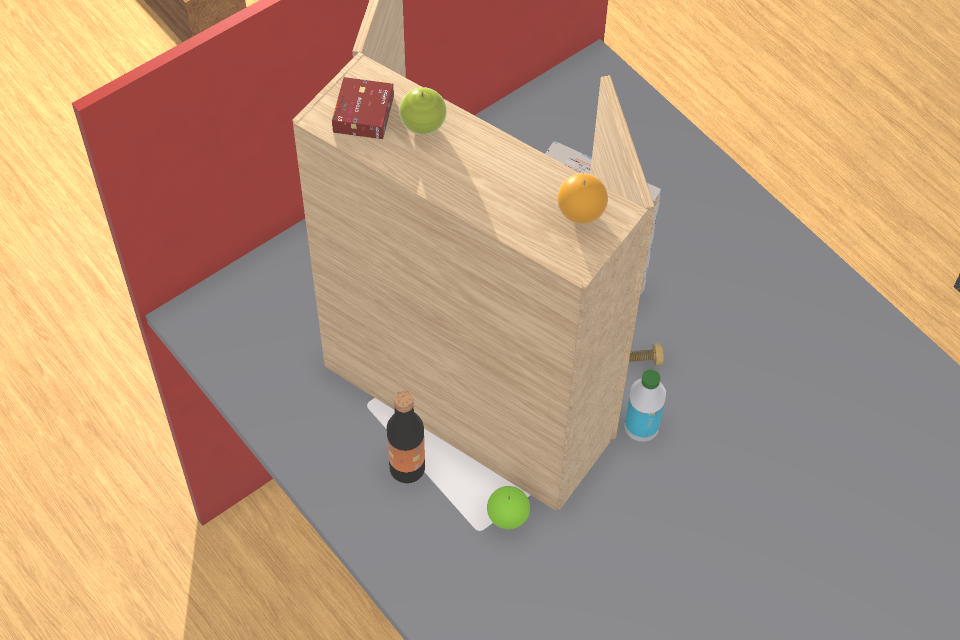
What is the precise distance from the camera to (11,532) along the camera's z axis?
11.904 ft

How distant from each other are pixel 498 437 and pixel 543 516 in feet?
0.55

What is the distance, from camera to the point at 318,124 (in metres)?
2.32

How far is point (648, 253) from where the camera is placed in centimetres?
286.1

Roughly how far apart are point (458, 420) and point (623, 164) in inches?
23.18

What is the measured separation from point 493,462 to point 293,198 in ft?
2.05

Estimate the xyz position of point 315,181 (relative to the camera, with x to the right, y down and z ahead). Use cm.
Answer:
(-23.9, -20.1, 240.6)

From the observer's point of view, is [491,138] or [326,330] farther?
[326,330]

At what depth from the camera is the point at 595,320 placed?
7.567 ft

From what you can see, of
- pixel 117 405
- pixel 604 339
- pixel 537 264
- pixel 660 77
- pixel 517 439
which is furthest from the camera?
pixel 660 77

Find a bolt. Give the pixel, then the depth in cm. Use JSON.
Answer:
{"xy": [649, 354], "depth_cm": 286.8}

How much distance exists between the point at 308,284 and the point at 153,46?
1666 mm

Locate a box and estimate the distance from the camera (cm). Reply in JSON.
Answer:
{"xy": [363, 108], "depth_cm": 230.0}

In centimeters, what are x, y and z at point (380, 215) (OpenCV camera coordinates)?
(-14.2, -14.9, 236.2)

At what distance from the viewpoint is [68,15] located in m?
4.45

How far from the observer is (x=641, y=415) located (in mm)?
2734

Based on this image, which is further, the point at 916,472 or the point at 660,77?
the point at 660,77

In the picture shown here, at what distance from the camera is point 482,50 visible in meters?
3.05

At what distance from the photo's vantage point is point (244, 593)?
3558 mm
